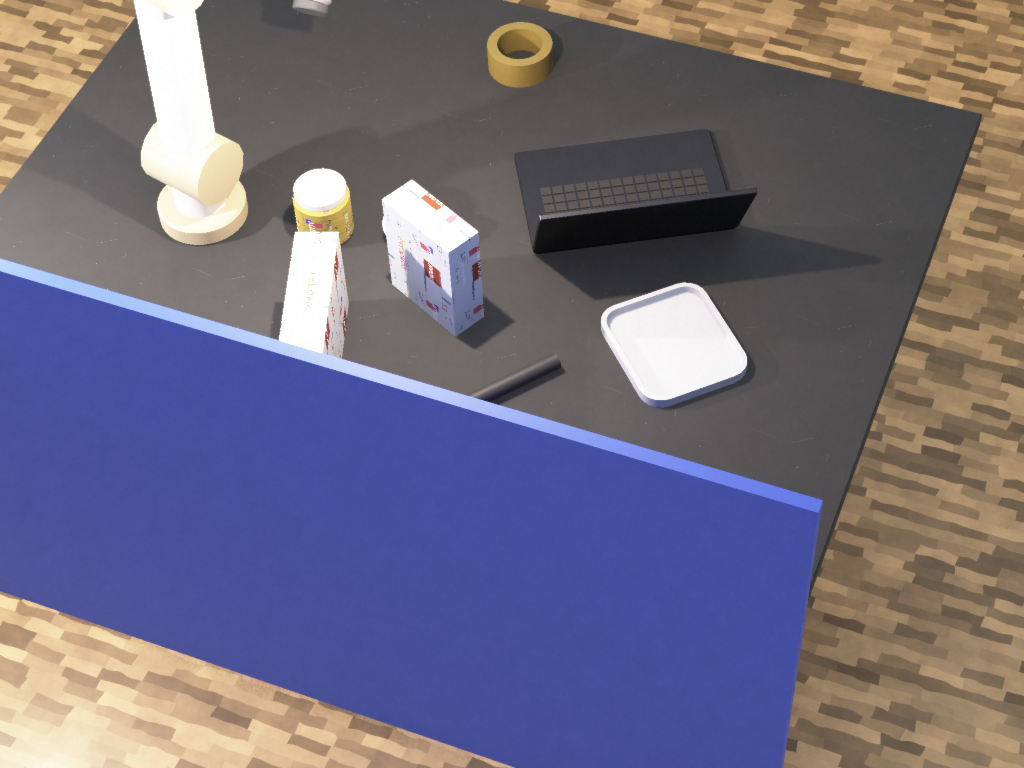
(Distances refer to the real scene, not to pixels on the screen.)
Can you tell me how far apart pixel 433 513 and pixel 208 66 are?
1.048m

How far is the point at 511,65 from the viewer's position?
3.333 m

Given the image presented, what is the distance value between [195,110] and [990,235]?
1.737 meters

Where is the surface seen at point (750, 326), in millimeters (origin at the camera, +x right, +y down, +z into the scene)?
(359, -87, 3024)

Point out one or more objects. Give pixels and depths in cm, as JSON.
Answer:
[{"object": "tray", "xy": [673, 344], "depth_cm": 300.3}]

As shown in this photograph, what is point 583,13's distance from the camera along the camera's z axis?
4.443 metres

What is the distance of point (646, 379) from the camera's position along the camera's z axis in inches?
116.66

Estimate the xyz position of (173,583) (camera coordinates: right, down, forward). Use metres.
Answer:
(-0.549, 0.323, 3.256)

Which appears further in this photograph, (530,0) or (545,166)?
(530,0)

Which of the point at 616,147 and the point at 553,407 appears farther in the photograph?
the point at 616,147

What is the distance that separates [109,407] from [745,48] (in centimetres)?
196.3

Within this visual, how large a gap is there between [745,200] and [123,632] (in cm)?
132.9

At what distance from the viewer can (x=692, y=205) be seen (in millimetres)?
2968

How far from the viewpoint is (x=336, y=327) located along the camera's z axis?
2949 millimetres

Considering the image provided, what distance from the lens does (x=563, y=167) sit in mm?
3231

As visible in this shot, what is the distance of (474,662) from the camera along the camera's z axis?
306.8 cm

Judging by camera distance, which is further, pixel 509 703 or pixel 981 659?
pixel 981 659

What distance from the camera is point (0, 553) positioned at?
3.420 metres
